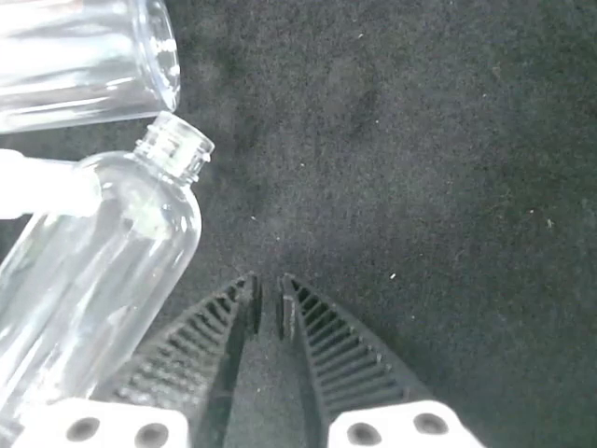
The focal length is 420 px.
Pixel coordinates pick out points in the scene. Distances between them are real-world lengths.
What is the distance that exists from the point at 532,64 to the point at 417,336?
0.314ft

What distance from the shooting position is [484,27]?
139 millimetres

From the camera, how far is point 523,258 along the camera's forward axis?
5.32 inches

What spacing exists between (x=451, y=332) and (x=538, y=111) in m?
0.077

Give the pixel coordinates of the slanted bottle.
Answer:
[98, 262]

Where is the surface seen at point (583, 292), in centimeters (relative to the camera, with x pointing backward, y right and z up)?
(-13.3, 9.1, -2.3)

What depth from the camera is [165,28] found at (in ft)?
0.476

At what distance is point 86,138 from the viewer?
153 millimetres

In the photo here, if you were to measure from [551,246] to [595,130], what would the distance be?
4.0 centimetres

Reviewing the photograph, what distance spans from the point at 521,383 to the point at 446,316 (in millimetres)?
30

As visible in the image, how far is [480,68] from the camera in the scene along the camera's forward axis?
139 millimetres

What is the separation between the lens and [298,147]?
0.466 feet

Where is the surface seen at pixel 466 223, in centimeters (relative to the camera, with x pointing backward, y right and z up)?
(-13.7, 5.6, -0.1)

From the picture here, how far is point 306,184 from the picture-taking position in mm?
141

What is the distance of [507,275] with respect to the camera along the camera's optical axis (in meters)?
0.135
